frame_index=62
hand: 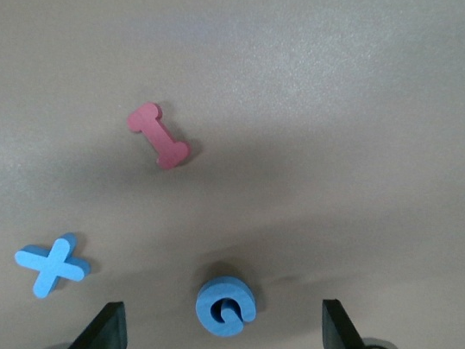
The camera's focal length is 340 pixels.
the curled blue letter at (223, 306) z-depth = 17 centimeters
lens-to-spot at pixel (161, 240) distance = 18 centimeters
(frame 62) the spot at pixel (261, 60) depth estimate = 16 centimeters
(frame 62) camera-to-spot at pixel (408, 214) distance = 17 centimeters
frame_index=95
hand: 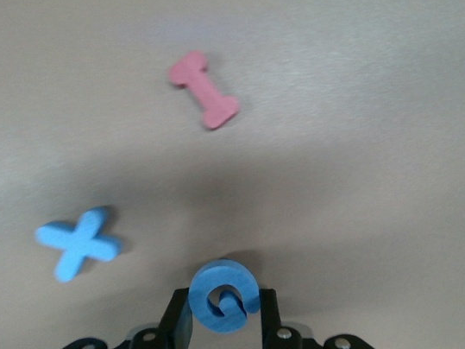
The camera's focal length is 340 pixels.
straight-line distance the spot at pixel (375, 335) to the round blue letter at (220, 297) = 8 centimeters
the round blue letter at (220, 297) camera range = 15 centimeters
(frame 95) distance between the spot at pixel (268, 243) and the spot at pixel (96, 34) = 12 centimeters
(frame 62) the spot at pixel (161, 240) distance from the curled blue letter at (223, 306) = 5 centimeters
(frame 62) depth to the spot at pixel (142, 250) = 18 centimeters
